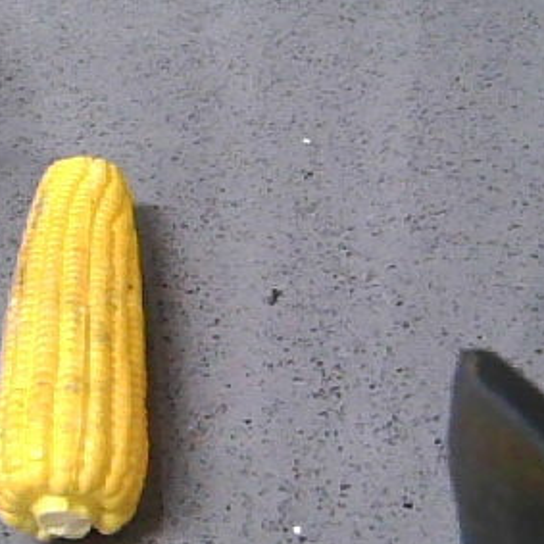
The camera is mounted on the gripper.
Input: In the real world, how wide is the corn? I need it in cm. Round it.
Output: 5cm
